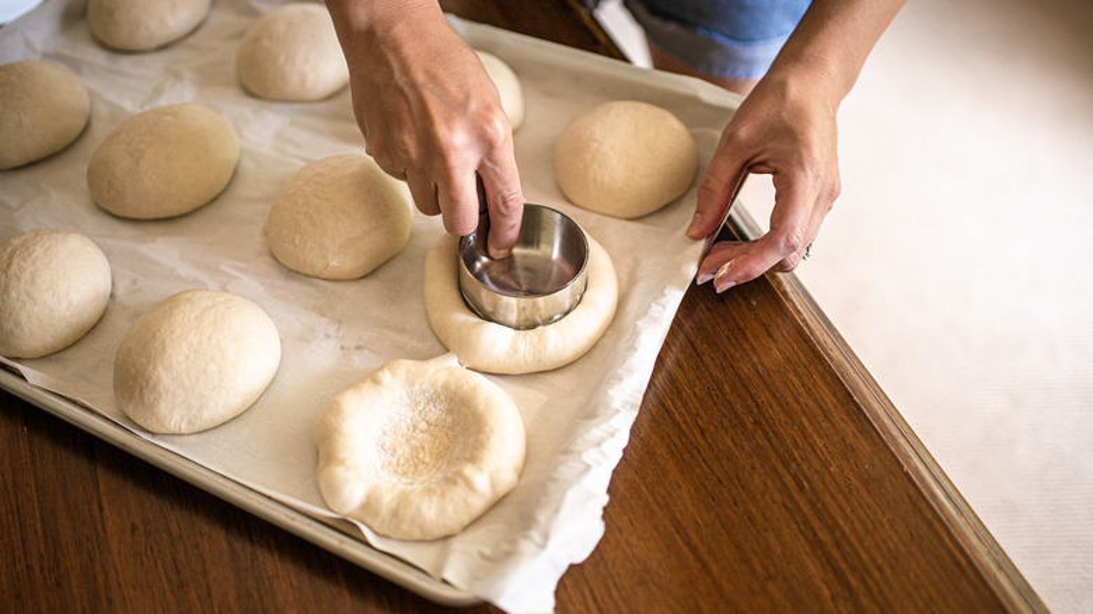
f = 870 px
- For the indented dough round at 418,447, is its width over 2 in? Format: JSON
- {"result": true}
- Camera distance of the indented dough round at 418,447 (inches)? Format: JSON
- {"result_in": 18.0}
